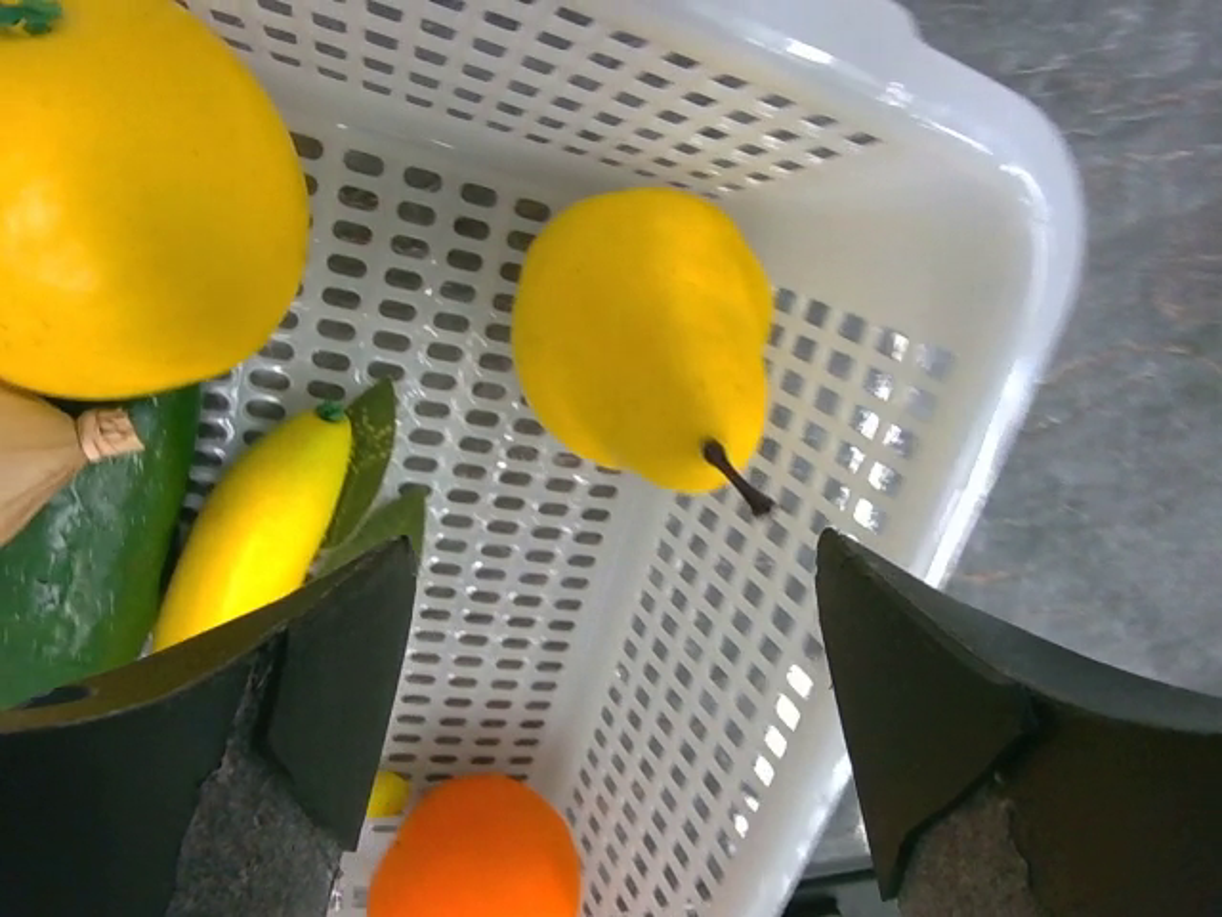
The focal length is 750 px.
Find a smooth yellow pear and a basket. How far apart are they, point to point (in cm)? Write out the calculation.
Smooth yellow pear: pixel (642, 310), depth: about 18.0 cm
Basket: pixel (613, 650), depth: about 28.1 cm
Offset across the image: about 10.8 cm
Depth offset = 28.1 - 18.0 = 10.1 cm
Total distance = sqrt(offset across the image^2 + depth offset^2) = sqrt(10.8^2 + 10.1^2) = 14.8 cm
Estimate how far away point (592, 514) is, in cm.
27.0
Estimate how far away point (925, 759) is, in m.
0.096
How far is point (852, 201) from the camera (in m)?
0.178
